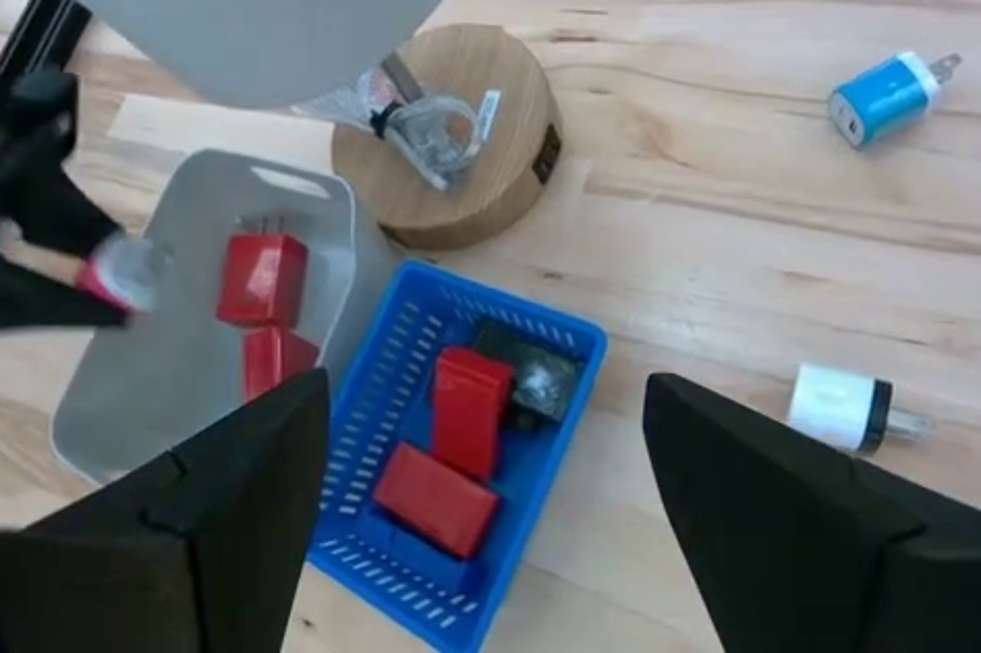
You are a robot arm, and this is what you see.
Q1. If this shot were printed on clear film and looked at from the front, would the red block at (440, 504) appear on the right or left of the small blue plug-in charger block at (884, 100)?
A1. Left.

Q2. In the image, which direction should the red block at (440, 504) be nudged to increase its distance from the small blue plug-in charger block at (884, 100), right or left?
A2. Left.

